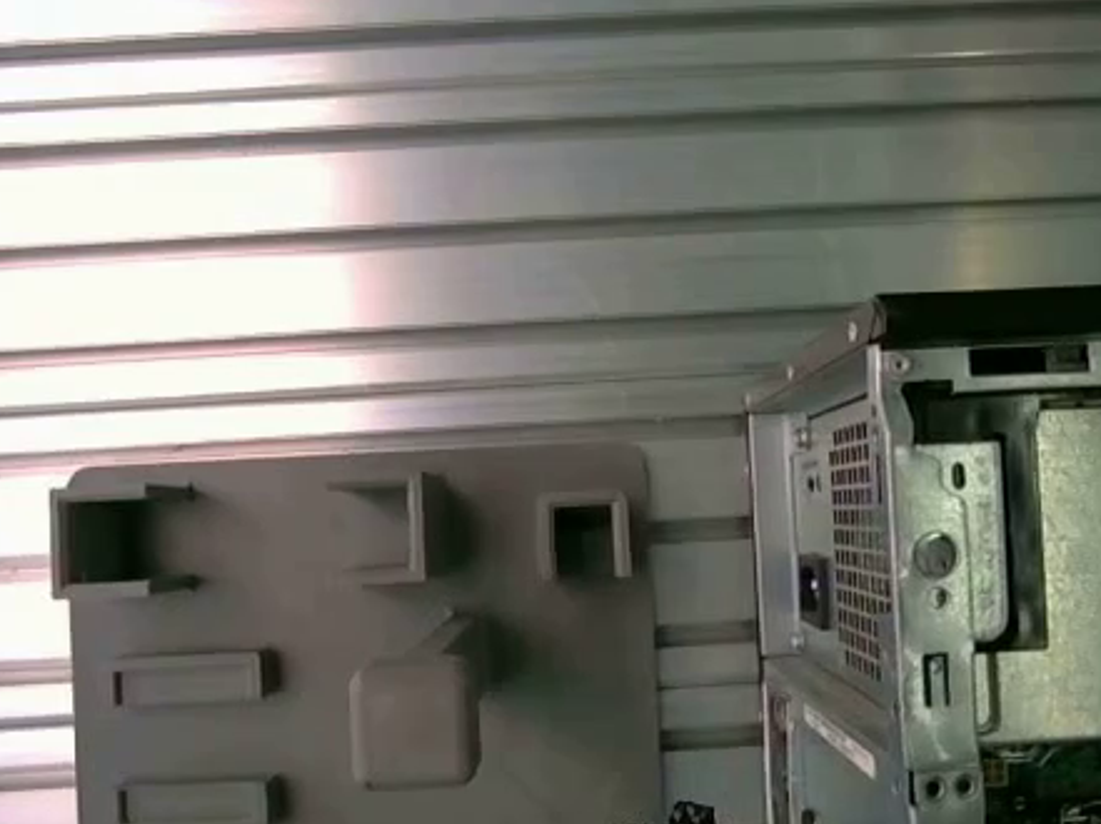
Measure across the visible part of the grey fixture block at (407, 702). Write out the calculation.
Real size ~ 3.0 cm
Edge pixels: (350, 702), (478, 702)
Size in the image = 478 - 350 = 128 px
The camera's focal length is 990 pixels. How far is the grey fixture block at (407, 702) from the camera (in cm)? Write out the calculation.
Depth = focal length * real size / size in the image = 990 * 3.0 / 128 = 23.2 cm
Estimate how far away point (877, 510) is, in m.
0.220
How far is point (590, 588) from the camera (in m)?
0.374
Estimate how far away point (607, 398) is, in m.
0.383
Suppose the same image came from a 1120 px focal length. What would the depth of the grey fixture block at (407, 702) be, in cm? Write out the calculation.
Depth = focal length * real size / size in the image = 1120 * 3.0 / 128 = 26.2 cm
